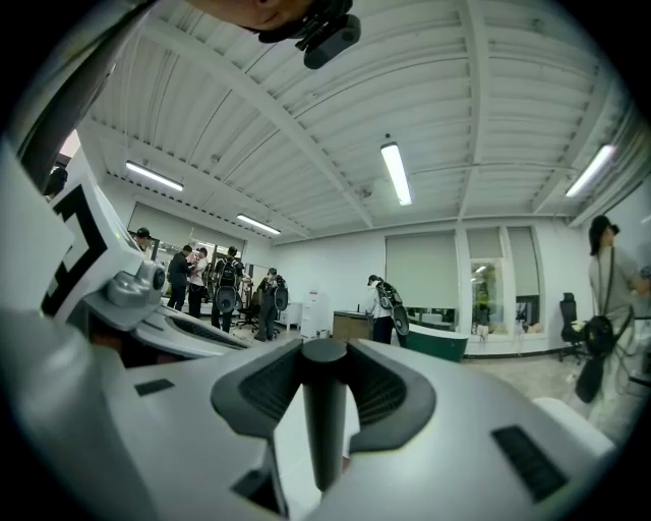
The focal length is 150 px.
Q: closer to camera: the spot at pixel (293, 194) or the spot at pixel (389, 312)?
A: the spot at pixel (389, 312)
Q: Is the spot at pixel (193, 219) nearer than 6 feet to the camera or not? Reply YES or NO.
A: NO
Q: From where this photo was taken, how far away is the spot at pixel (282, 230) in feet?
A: 14.9 feet
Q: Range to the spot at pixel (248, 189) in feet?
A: 8.6 feet
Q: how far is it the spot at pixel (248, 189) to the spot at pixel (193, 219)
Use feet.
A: 7.3 feet
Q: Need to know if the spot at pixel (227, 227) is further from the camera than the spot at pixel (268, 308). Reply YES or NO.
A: YES
